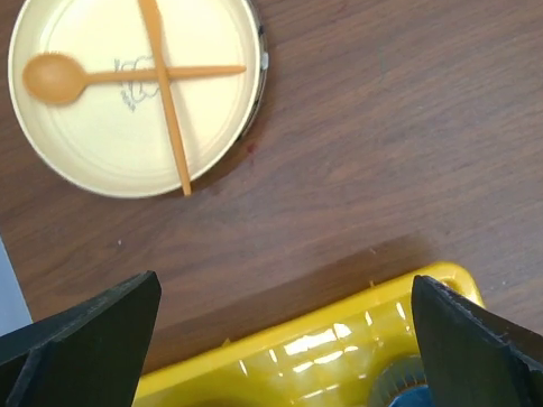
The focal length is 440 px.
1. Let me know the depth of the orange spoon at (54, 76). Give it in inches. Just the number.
14.5
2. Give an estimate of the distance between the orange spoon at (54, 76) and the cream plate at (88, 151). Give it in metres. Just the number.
0.064
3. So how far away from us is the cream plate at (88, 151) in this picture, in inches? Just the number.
14.7
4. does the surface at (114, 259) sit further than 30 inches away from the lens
No.
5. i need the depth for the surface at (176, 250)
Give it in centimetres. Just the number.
37.4
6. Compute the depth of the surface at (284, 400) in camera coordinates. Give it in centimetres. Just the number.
35.7
